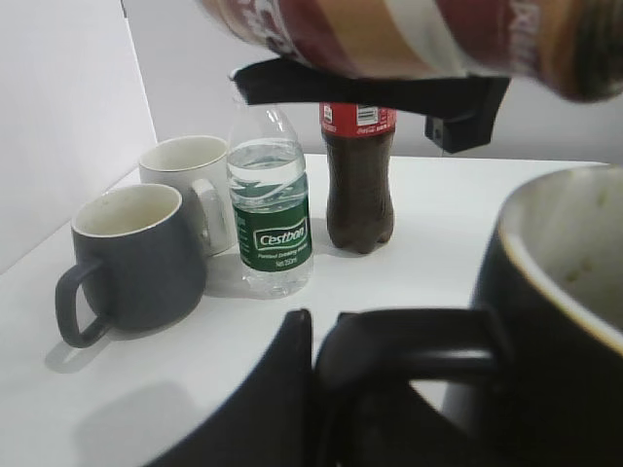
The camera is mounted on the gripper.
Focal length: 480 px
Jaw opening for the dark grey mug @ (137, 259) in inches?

4.0

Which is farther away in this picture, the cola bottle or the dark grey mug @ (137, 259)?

cola bottle

